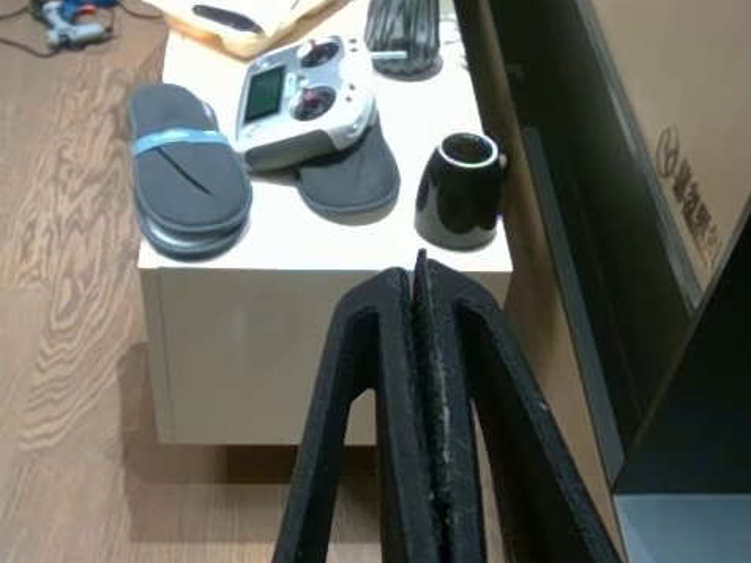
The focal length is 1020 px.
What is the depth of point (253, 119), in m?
1.111
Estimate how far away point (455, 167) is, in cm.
100.6
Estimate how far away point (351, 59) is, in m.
1.122
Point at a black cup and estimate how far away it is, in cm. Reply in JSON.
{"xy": [458, 201], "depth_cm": 102.8}
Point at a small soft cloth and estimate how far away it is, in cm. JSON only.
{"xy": [191, 185], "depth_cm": 103.8}
